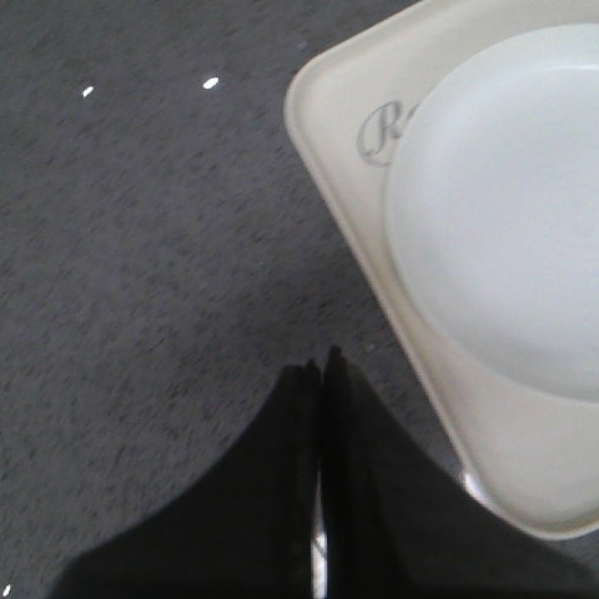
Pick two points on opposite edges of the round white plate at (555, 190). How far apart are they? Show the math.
Physical size ≈ 17.7 cm
Edge pixels: (554, 28), (554, 392)
Apparent size = 392 − 28 = 364 px
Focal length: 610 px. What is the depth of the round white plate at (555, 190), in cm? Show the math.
Distance from the camera = focal length × physical size ÷ apparent size = 610 × 17.7 ÷ 364 = 29.7 cm
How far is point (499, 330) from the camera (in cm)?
29.9
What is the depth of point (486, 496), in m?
0.283
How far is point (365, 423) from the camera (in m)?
0.094
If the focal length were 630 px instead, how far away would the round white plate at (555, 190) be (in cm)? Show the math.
Distance from the camera = focal length × physical size ÷ apparent size = 630 × 17.7 ÷ 364 = 30.6 cm
